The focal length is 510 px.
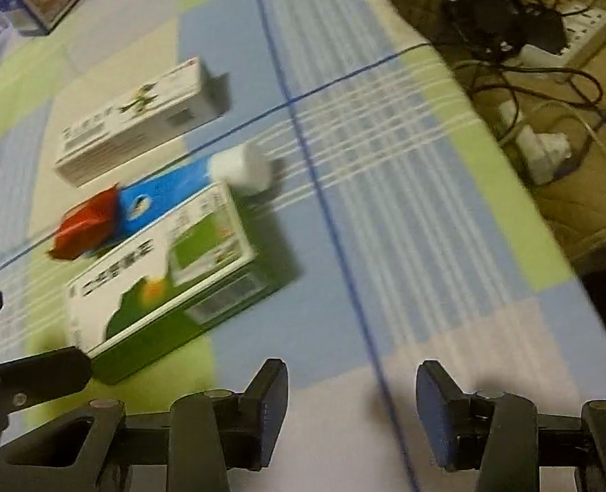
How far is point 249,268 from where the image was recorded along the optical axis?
0.772ft

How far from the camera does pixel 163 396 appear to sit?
9.88 inches

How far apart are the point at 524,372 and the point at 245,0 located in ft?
1.152

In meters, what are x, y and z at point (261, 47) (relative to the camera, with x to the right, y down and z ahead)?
(-0.031, -0.141, 0.350)

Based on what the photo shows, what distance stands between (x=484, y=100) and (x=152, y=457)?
638mm

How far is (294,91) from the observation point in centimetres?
31.6

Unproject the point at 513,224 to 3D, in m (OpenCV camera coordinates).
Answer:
(0.095, -0.010, 0.221)

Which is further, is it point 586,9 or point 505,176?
point 586,9

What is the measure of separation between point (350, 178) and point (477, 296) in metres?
0.095

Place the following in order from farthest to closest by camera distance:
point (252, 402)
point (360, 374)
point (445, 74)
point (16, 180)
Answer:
point (16, 180) → point (445, 74) → point (360, 374) → point (252, 402)

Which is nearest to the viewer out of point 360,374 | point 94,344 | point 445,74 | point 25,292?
point 360,374

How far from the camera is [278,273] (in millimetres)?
257

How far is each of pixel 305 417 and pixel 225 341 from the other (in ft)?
0.192

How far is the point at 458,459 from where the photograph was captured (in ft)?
0.297

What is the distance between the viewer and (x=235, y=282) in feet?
0.783

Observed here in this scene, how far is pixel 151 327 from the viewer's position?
0.241m

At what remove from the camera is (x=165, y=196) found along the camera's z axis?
11.88 inches

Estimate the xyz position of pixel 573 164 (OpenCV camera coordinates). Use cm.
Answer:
(32.3, -9.9, 55.4)

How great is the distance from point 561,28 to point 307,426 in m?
0.629

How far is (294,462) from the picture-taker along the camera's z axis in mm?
209

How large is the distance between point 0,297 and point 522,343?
27.4 cm

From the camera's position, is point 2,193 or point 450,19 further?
point 450,19

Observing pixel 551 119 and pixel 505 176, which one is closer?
pixel 505 176
